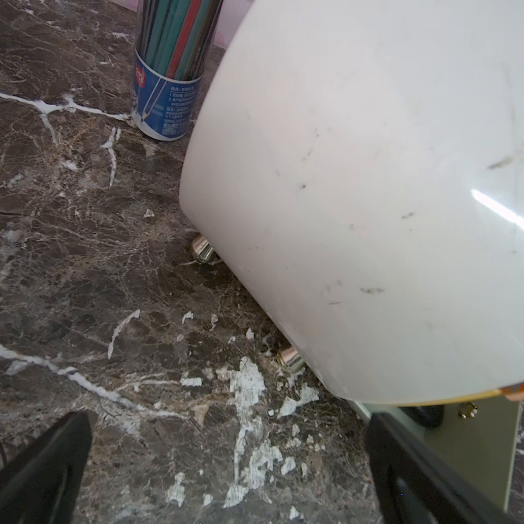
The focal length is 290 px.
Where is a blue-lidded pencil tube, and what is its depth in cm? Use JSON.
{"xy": [177, 24], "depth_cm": 22.7}
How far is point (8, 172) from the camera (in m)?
0.257
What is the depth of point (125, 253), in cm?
26.7
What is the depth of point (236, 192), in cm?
15.1
